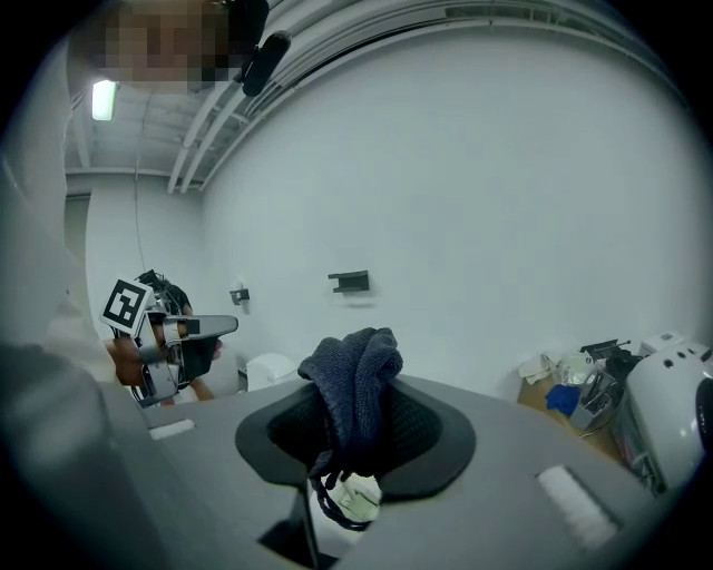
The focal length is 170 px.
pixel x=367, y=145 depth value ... 67.5 centimetres
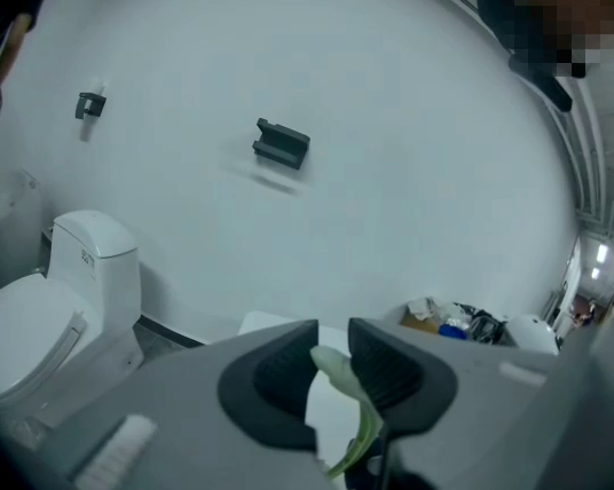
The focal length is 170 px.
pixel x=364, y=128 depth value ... 53.6 centimetres
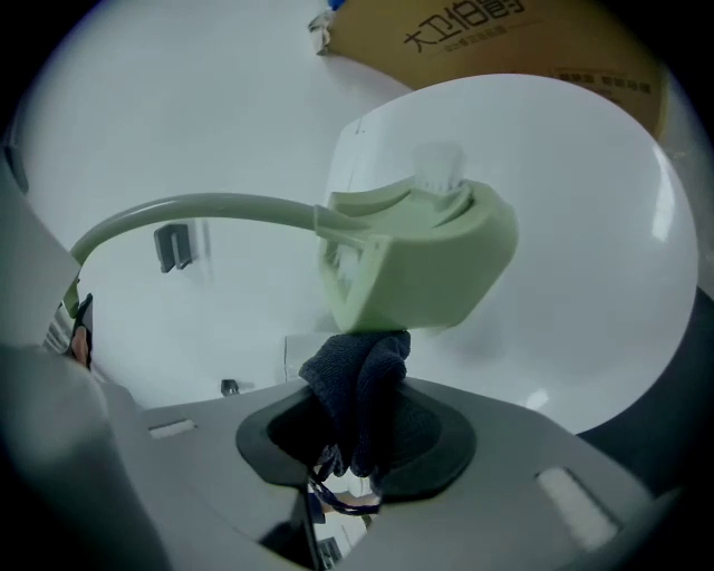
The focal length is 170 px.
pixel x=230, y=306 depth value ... 72.8 centimetres
